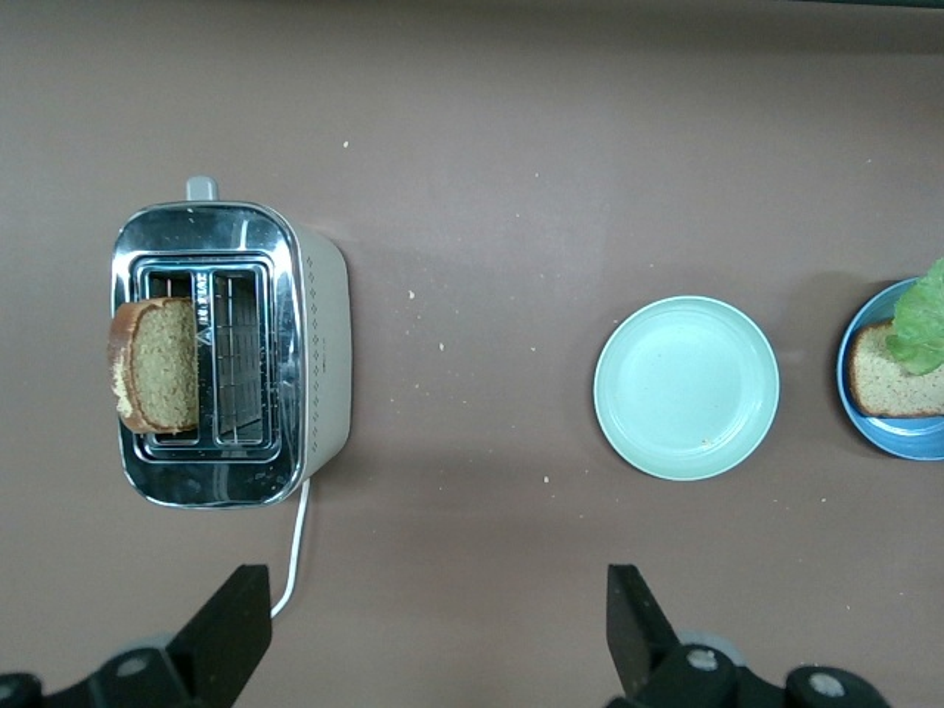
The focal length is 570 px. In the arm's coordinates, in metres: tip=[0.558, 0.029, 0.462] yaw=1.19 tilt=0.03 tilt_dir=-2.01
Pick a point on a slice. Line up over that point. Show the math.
Slice: at (152, 338)
Spot straight below the gripper: (480, 379)
Offset right in the image ≈ -0.240 m
Offset up in the image ≈ 0.060 m
Image right, in the arm's axes = (cos(yaw), sin(yaw)) = (cos(1.19), sin(1.19)) = (0.372, 0.928)
Image up, in the arm's axes = (-sin(yaw), cos(yaw)) = (-0.928, 0.372)
Move = offset right * image right + offset up * image up = -0.240 * (0.372, 0.928) + 0.060 * (-0.928, 0.372) = (-0.145, -0.200) m
New position = tip + move = (0.558, 0.029) + (-0.145, -0.200) = (0.413, -0.171) m
Distance to move = sqrt((-0.145)^2 + (-0.200)^2) = 0.247 m
Lined up before moving (within 0.02 m)? 0.247 >= 0.02, so no
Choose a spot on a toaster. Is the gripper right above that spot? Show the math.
Toaster: at (263, 279)
Spot straight below the gripper: (480, 379)
Offset right in the image ≈ -0.164 m
Offset up in the image ≈ 0.103 m
Image right, in the arm's axes = (cos(yaw), sin(yaw)) = (cos(1.19), sin(1.19)) = (0.372, 0.928)
Image up, in the arm's axes = (-sin(yaw), cos(yaw)) = (-0.928, 0.372)
Move = offset right * image right + offset up * image up = -0.164 * (0.372, 0.928) + 0.103 * (-0.928, 0.372) = (-0.157, -0.114) m
New position = tip + move = (0.558, 0.029) + (-0.157, -0.114) = (0.401, -0.085) m
Distance to move = sqrt((-0.157)^2 + (-0.114)^2) = 0.194 m
Lined up (within 0.02 m)? 0.194 >= 0.02, so no
